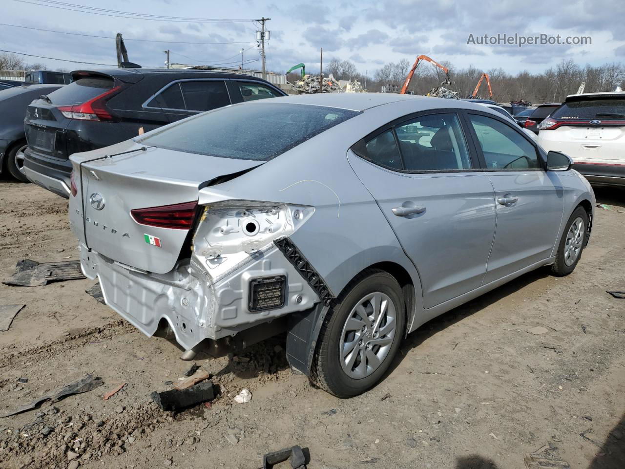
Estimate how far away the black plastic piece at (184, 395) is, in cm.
278.9
